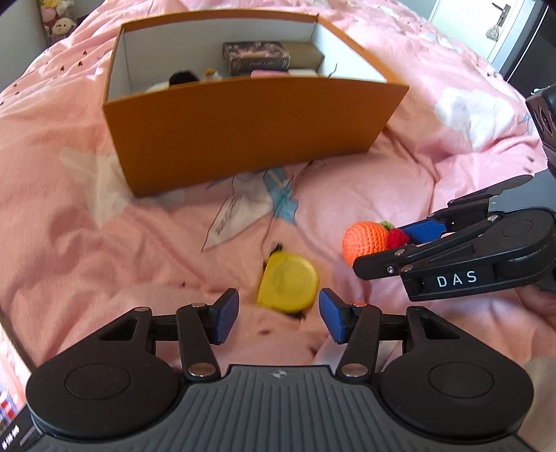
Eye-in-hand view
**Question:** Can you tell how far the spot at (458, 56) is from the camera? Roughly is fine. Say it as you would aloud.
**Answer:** three hundred seventy-seven millimetres

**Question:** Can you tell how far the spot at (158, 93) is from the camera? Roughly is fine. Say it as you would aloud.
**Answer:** one hundred forty-two millimetres

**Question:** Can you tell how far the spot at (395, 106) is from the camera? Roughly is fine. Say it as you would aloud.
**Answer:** two hundred fifty millimetres

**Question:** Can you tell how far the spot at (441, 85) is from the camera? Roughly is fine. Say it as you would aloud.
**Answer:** two hundred ninety-four millimetres

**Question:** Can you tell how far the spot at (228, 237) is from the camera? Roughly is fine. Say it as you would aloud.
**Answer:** two hundred thirty-three millimetres

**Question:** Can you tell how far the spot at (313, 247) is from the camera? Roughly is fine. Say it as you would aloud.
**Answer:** two hundred forty millimetres

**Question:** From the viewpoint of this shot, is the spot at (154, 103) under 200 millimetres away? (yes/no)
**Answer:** yes

